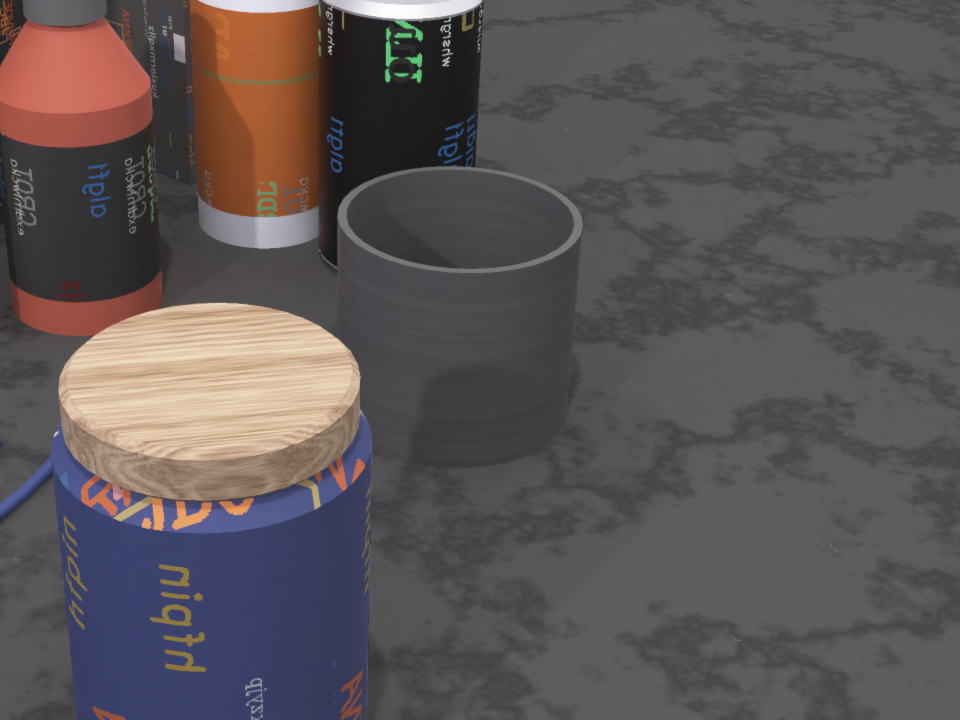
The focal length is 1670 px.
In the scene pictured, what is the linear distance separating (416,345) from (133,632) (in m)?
0.19

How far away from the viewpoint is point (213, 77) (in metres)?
0.69

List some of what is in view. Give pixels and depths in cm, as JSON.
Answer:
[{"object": "jar", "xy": [215, 518], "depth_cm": 38.5}]

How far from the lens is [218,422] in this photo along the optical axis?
1.272 feet

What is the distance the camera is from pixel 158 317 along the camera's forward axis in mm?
429

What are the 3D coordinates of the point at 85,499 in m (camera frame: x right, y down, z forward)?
(-0.092, 0.033, 0.392)

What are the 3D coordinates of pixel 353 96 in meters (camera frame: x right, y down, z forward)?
(-0.050, -0.104, 0.662)

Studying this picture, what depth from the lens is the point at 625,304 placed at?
0.70 metres

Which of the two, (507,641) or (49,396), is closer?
(507,641)

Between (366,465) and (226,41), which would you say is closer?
(366,465)

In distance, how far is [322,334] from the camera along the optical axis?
0.42 meters

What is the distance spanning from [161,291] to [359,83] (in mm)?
118

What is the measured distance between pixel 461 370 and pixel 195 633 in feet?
0.63

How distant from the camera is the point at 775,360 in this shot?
666mm

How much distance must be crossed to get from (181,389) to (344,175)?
0.29 m

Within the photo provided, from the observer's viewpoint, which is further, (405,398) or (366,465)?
(405,398)

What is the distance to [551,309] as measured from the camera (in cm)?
57.4

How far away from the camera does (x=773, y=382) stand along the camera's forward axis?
25.62 inches
